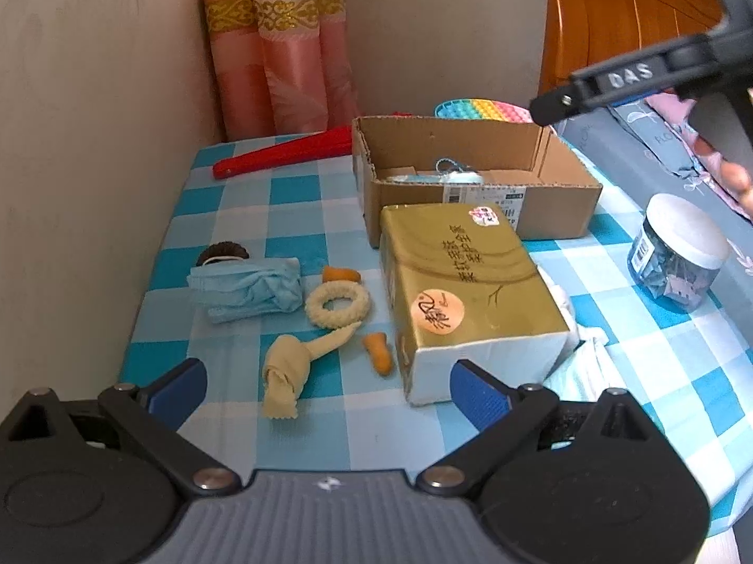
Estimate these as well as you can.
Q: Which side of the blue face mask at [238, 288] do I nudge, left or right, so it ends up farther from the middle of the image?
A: right
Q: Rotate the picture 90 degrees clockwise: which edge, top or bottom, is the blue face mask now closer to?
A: top
